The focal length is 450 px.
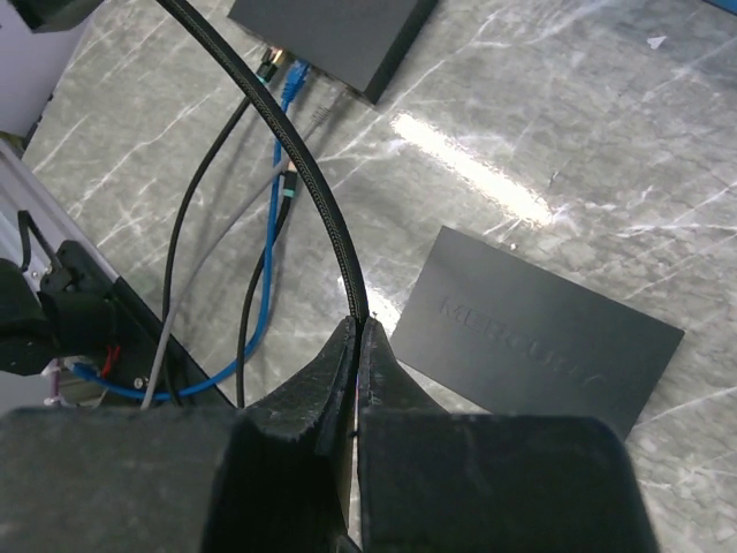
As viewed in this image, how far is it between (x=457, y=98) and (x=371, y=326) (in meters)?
0.26

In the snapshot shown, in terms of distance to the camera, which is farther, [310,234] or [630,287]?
[310,234]

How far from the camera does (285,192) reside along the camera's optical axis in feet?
1.25

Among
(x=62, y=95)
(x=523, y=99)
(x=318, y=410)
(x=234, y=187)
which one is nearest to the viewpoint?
(x=318, y=410)

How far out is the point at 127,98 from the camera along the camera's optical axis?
0.47 meters

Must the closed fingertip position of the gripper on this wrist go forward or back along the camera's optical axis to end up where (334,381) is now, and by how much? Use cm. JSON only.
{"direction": "back", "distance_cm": 5.7}

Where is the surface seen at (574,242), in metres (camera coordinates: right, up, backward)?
(0.133, 0.021, -0.305)

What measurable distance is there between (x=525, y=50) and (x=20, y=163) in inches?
22.42

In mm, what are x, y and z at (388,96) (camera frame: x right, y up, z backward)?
(9, 141, -360)

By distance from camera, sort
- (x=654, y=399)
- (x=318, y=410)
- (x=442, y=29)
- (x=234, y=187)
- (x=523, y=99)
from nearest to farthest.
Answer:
(x=318, y=410) < (x=654, y=399) < (x=523, y=99) < (x=442, y=29) < (x=234, y=187)

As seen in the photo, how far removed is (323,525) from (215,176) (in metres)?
0.40

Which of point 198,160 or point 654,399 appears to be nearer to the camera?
point 654,399

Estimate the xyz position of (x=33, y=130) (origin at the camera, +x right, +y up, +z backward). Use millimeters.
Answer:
(-424, 177, -554)

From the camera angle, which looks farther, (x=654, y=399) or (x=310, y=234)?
(x=310, y=234)

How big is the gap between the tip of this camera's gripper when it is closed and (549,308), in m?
0.18

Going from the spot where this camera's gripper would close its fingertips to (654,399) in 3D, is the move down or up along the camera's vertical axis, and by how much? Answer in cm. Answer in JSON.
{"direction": "down", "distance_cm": 6.1}

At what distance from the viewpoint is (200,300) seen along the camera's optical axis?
0.42 m

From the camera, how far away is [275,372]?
0.39m

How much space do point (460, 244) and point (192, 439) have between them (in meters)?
0.29

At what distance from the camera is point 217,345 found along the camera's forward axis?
412 mm

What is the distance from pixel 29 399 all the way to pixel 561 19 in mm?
642

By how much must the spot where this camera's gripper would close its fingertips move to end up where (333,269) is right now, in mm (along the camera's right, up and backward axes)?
(-30, 22, -222)

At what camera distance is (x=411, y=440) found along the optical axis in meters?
0.03

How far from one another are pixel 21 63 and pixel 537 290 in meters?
0.61

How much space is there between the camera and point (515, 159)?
0.32 metres

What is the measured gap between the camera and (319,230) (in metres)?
0.38

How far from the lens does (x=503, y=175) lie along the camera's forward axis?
1.064 feet
